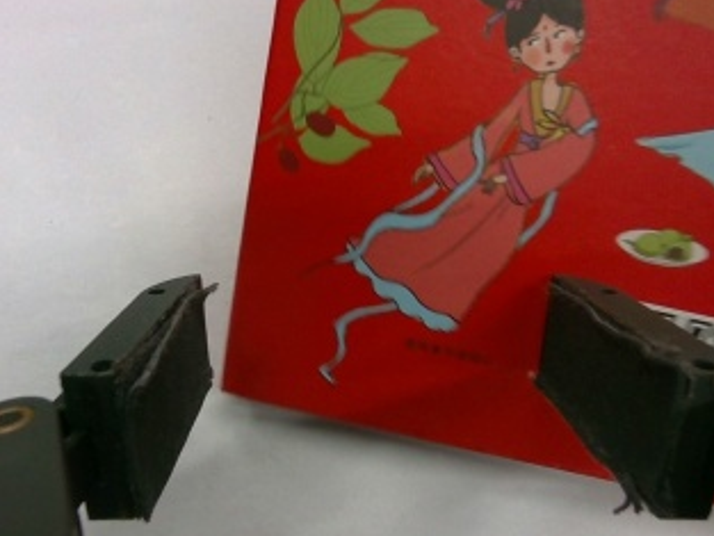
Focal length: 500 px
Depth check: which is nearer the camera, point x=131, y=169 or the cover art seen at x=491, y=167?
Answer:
That's the cover art seen at x=491, y=167.
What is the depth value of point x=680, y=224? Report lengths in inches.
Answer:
I'd say 3.7 in.
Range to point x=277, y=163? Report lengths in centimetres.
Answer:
I'd estimate 9.3 cm.
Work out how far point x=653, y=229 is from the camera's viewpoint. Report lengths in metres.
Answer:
It's roughly 0.091 m from the lens.
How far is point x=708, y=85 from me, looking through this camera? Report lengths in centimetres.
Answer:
10.1 cm or so.
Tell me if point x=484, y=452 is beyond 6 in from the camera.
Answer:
no
